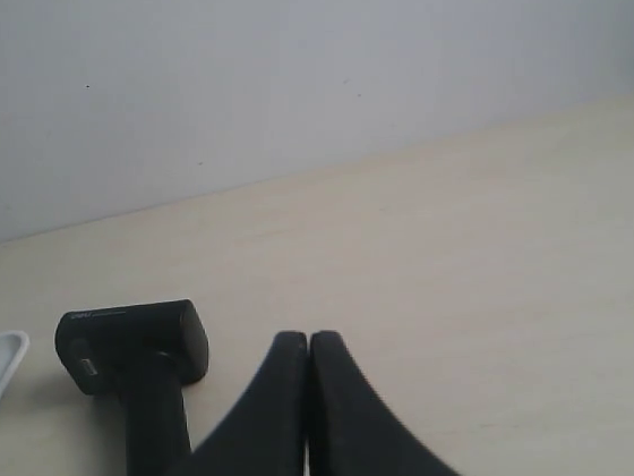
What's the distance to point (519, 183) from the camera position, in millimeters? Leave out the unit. 560
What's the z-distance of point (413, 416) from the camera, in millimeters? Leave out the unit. 348
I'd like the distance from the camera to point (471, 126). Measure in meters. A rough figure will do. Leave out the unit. 0.69
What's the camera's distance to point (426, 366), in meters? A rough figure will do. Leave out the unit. 0.38
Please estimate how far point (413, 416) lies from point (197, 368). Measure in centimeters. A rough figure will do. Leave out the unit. 15
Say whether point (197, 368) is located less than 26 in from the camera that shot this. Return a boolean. true
